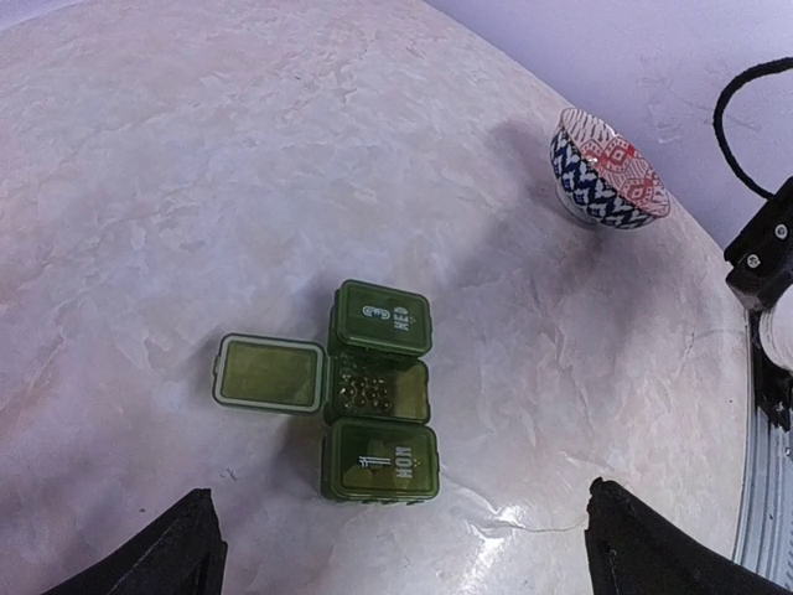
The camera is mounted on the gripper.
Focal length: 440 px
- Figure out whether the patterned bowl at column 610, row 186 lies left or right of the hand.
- right
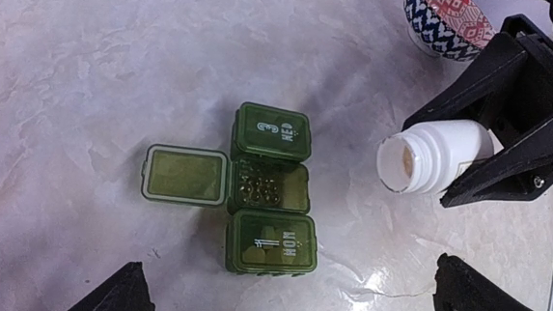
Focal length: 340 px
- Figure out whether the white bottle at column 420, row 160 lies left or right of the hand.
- right
